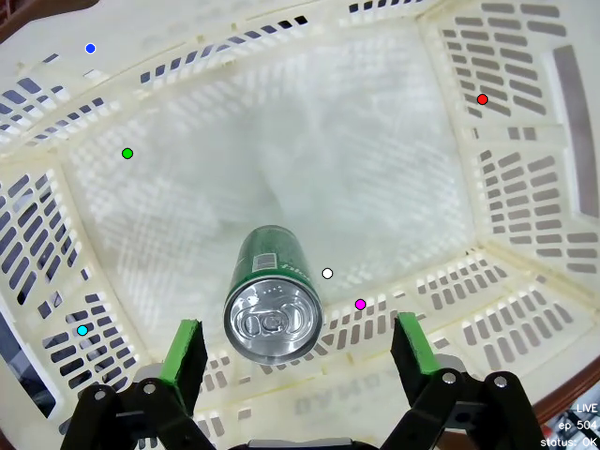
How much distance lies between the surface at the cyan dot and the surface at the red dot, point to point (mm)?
368 millimeters

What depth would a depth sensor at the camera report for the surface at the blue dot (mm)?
116 millimeters

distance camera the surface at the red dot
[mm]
232 millimeters

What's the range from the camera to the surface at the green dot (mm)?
261 millimeters

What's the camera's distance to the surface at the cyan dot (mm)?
222 millimeters

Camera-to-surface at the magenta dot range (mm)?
297 millimeters

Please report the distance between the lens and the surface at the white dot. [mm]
306 millimeters

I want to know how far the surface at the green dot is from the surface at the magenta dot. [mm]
245 millimeters

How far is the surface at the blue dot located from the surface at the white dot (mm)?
254 millimeters

